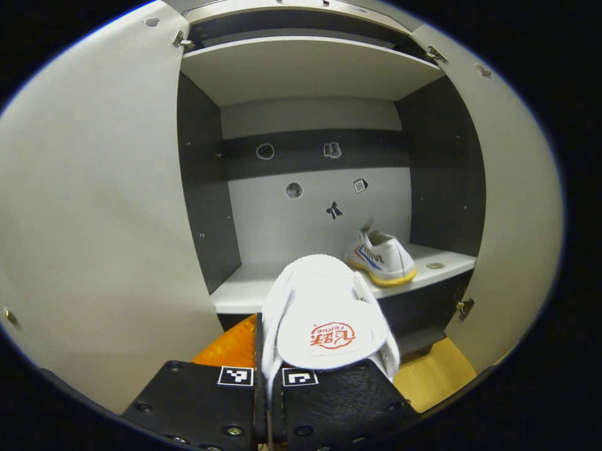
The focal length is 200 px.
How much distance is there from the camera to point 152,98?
12.9cm

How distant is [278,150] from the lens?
40.3 cm

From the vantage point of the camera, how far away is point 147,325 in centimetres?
11.5

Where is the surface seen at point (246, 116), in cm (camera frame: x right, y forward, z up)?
(-11.3, 37.4, 27.7)

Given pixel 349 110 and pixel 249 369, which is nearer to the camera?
pixel 249 369

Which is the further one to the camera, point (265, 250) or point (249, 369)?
point (265, 250)

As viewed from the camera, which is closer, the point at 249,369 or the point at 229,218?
the point at 249,369

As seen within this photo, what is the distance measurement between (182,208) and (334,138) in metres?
0.355

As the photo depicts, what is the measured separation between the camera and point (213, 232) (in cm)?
30.8

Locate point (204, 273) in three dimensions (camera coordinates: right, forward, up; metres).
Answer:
(-0.134, 0.250, -0.077)

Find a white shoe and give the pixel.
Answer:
(327,317)

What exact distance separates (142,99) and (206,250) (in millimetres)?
248

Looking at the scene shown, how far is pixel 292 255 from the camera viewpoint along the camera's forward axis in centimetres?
46.6

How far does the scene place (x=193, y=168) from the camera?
0.247 m

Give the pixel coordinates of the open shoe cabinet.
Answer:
(313, 69)

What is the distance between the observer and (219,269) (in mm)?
308

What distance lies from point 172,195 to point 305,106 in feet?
1.190

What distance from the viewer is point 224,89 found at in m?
0.291

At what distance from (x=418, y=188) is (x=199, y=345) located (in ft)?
1.839
